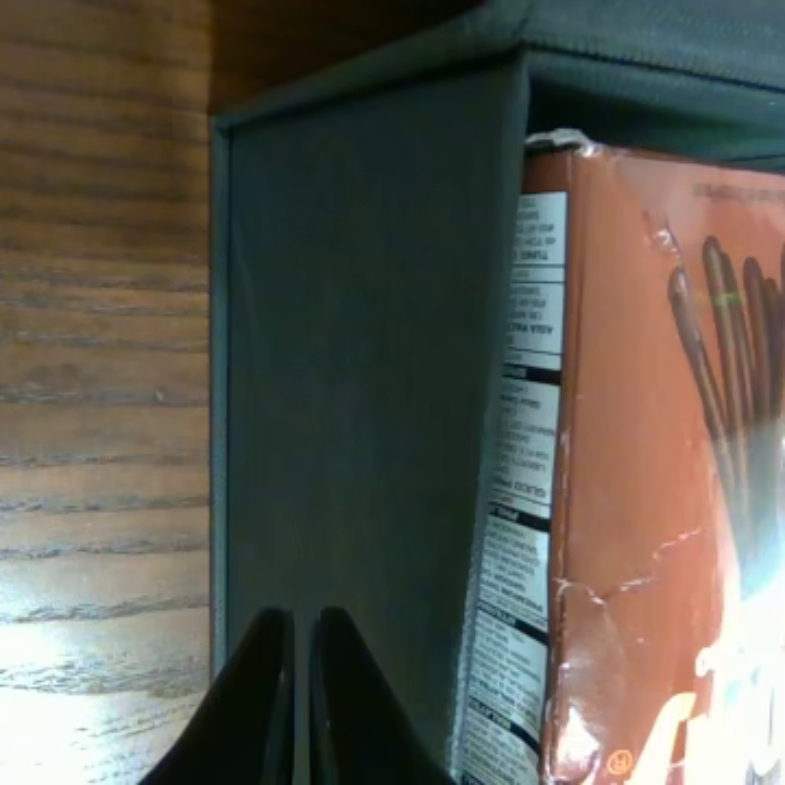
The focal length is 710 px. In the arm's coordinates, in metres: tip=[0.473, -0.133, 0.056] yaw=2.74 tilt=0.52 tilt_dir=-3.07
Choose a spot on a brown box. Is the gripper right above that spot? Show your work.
Brown box: pixel (687, 284)
Where the gripper would land: (154, 490)
Offset right in the image: about 0.039 m
Offset up in the image: about 0.049 m
Image right, in the arm's axes = (cos(yaw), sin(yaw)) = (cos(2.74), sin(2.74)) = (-0.920, 0.391)
Image up, in the arm's axes = (-sin(yaw), cos(yaw)) = (-0.391, -0.920)
Move = offset right * image right + offset up * image up = 0.039 * (-0.920, 0.391) + 0.049 * (-0.391, -0.920) = (-0.055, -0.030) m
Target = tip + move = (0.473, -0.133) + (-0.055, -0.030) = (0.418, -0.163) m
Distance to move = sqrt((-0.055)^2 + (-0.030)^2) = 0.063 m
Lined up (within 0.02 m)? 0.063 >= 0.02, so no
